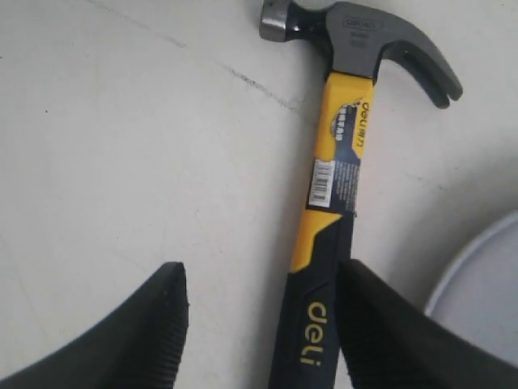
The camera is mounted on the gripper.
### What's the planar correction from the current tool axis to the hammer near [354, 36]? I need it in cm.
Right by 4.9 centimetres, up by 7.0 centimetres.

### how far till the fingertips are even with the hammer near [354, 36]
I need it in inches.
4.4 inches.

